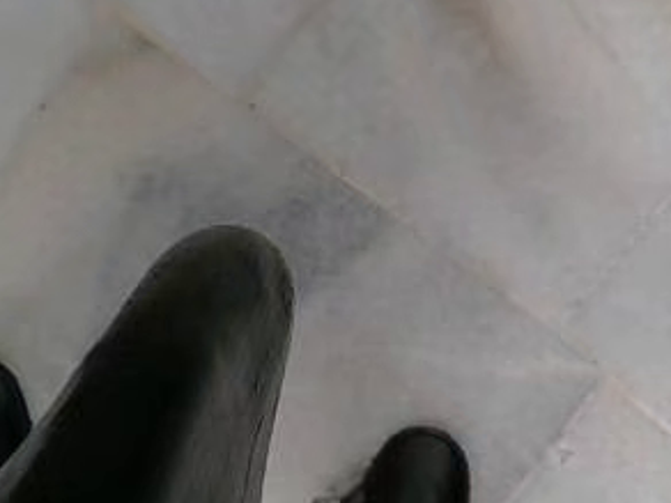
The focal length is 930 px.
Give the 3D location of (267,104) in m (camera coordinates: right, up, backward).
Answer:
(-0.046, 0.104, -0.665)

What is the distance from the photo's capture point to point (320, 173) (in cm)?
65.9

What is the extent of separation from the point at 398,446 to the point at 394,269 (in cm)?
12.2

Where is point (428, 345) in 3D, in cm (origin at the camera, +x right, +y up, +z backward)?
(6.6, -6.5, -64.5)

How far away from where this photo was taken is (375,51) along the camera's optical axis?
2.148ft

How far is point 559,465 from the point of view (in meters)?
0.63

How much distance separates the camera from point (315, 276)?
2.157 ft

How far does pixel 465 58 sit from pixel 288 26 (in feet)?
0.42

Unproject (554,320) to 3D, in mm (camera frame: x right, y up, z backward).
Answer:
(152, -47, -634)

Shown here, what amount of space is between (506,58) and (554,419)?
25.2 centimetres

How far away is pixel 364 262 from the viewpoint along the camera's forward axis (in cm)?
65.3

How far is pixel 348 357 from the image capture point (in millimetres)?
653

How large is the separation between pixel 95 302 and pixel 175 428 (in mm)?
632

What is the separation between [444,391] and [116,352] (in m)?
0.58

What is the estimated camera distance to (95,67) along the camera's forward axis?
2.236 ft

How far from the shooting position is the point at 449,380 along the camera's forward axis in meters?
0.64

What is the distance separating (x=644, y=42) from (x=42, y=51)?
427 mm

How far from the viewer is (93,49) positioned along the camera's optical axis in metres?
0.68
